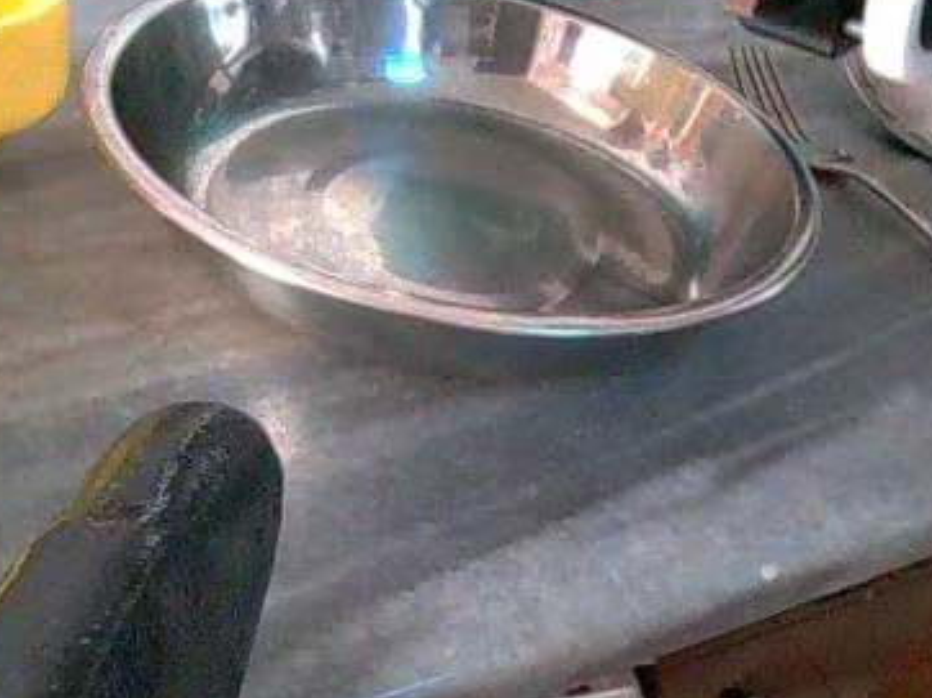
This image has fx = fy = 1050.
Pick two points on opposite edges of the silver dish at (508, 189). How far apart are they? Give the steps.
Actual size ≈ 14.9 cm
Opposite edges: (85, 95), (806, 256)
Apparent size = √((806 - 85)² + (256 - 95)²) = 739 px
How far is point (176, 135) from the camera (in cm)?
23.6
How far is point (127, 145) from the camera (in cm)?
19.9
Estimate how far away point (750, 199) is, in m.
0.262
